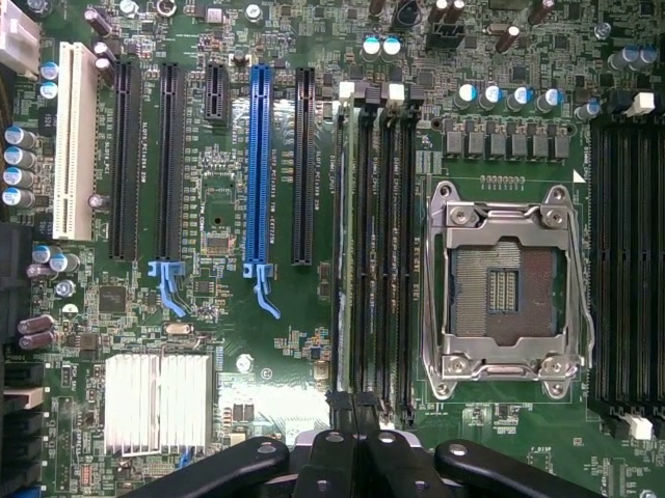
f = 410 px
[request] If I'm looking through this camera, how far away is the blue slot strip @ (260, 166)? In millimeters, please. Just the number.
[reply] 188
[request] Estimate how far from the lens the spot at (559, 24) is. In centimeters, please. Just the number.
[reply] 20.1
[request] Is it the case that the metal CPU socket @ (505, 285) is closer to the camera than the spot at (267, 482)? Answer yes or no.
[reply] no
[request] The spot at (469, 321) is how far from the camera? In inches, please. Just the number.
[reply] 7.6
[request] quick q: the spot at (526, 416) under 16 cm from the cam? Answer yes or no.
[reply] no
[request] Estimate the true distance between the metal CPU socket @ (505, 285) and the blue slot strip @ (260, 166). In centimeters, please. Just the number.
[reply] 12.9
